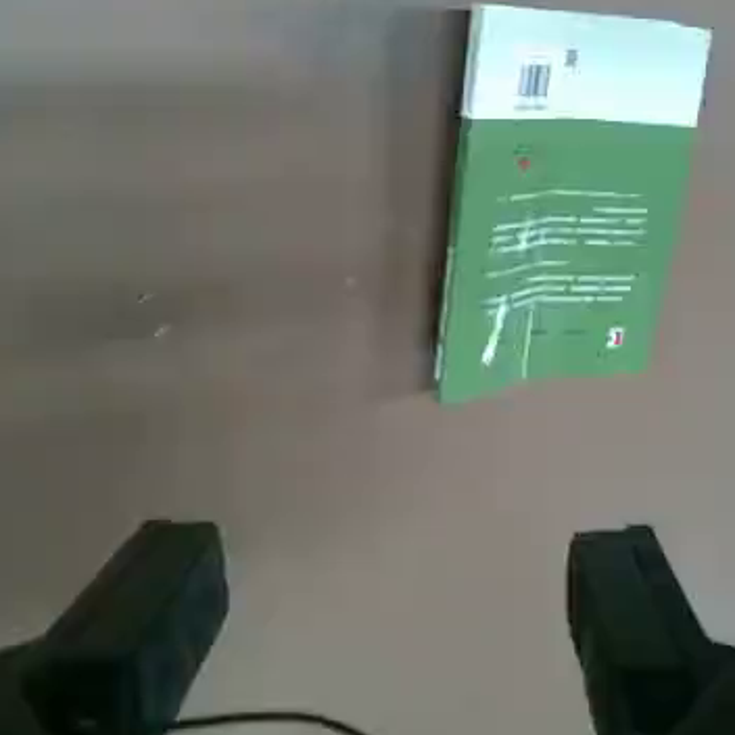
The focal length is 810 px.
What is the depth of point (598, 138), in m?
0.502
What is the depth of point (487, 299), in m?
0.504
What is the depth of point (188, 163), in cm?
41.9
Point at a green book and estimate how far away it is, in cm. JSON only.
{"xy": [579, 101], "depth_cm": 48.8}
